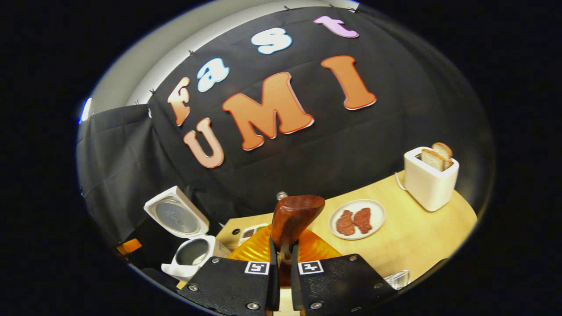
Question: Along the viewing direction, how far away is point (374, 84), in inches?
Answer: 16.7

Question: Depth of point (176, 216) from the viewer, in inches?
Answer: 14.3

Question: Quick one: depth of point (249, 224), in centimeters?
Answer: 70.8

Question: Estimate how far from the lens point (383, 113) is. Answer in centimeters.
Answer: 46.3

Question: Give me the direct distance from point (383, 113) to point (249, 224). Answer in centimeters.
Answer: 93.4

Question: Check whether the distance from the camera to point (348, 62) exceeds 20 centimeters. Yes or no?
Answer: yes

